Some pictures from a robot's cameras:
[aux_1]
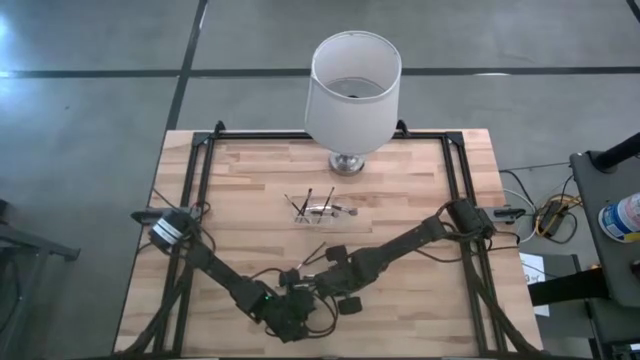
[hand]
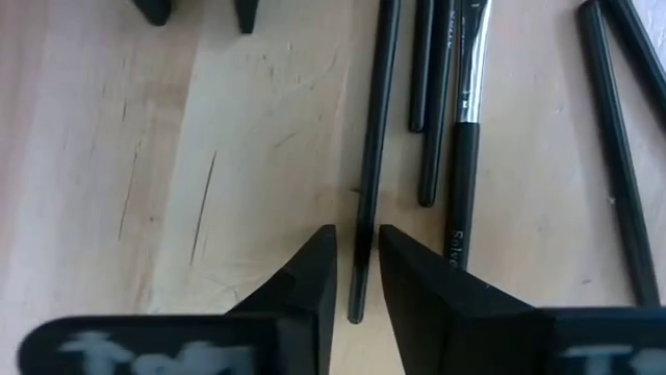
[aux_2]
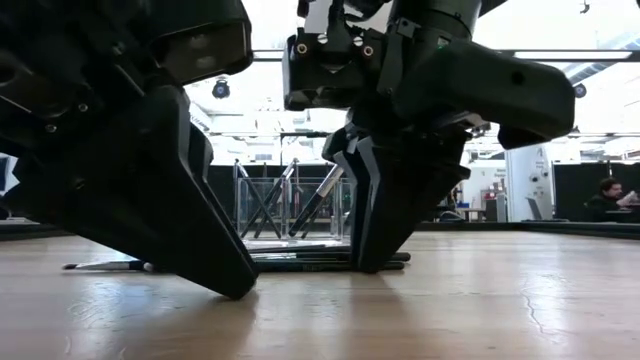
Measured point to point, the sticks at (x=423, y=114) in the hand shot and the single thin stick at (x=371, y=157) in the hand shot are 0.020 meters apart.
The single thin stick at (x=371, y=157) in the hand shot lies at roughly 0.103 meters from the camera.
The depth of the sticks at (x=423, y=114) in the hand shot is 0.102 meters.
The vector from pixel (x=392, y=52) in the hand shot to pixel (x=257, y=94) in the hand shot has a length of 0.042 meters.
